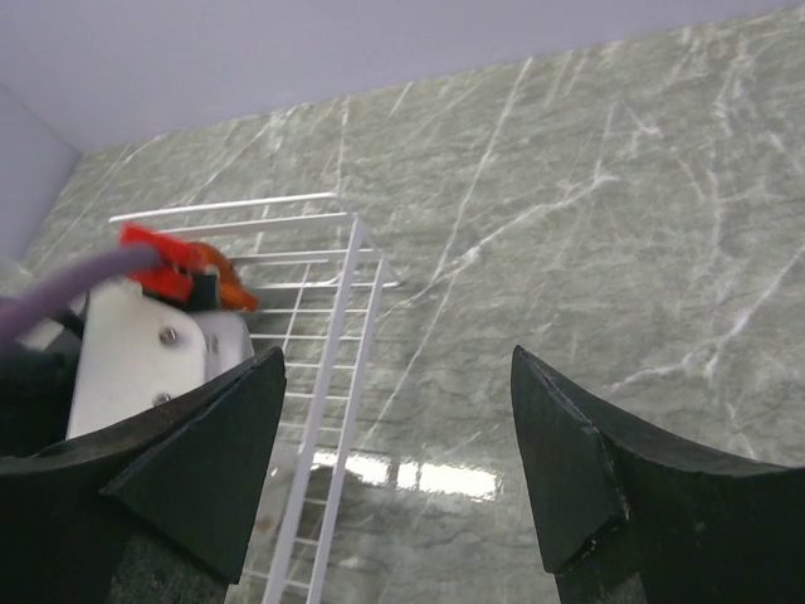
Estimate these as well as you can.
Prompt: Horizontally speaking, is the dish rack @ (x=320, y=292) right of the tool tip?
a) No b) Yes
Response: a

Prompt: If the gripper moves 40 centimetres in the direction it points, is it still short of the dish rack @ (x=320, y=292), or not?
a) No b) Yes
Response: a

